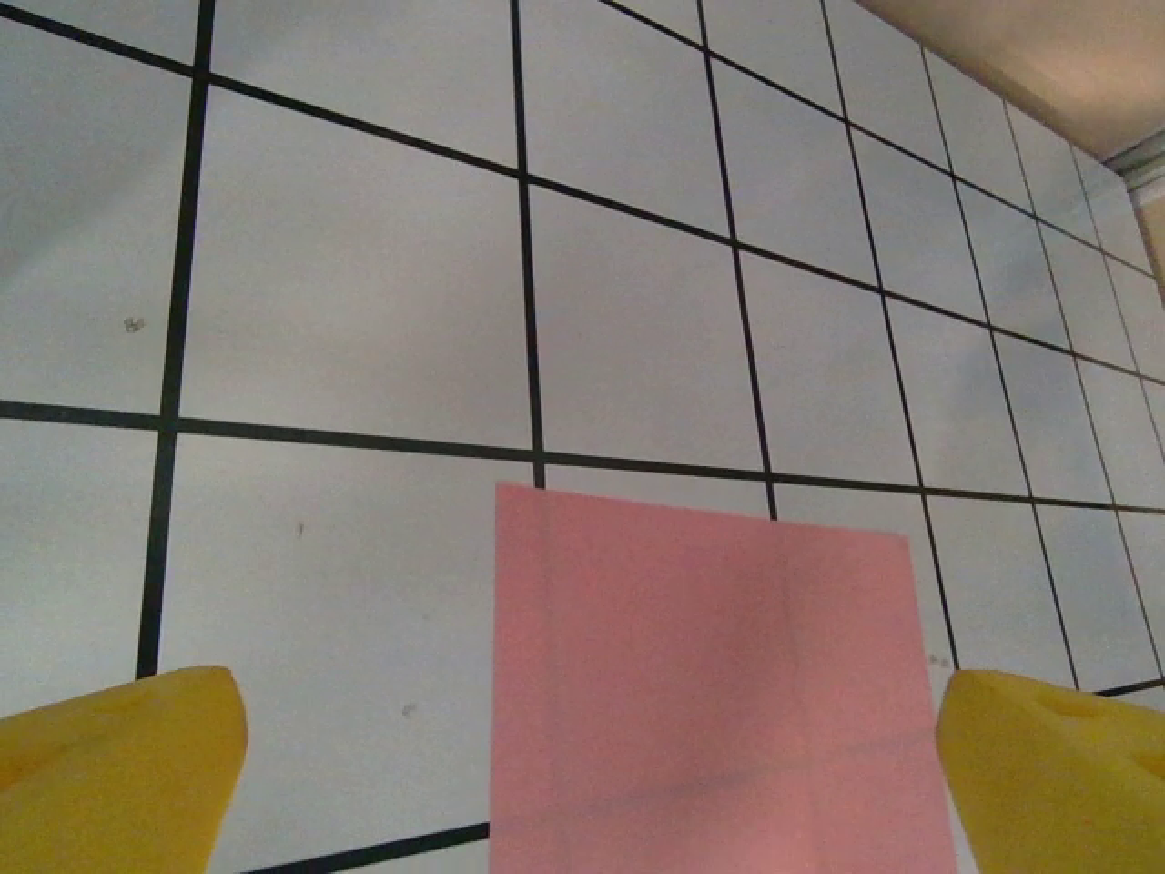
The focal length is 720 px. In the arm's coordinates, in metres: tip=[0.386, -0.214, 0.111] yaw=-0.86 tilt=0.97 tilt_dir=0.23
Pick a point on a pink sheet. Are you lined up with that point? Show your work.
Pink sheet: pixel (714, 691)
Spot straight below the gripper: (352, 705)
Gap right in the image ≈ 0.117 m
Gap up in the image ≈ 0.005 m
Image right, in the arm's axes = (cos(yaw), sin(yaw)) = (cos(-0.86), sin(-0.86)) = (0.652, -0.758)
Image up, in the arm's axes = (-sin(yaw), cos(yaw)) = (0.758, 0.652)
Move = gap right · image right + gap up · image up = 0.117 · (0.652, -0.758) + 0.005 · (0.758, 0.652) = (0.080, -0.085) m
Target = tip + move = (0.386, -0.214) + (0.080, -0.085) = (0.466, -0.299) m
Length of the move = √(0.080² + (-0.085)²) = 0.117 m
Lined up (within 0.02 m)? 0.117 ≥ 0.02, so no
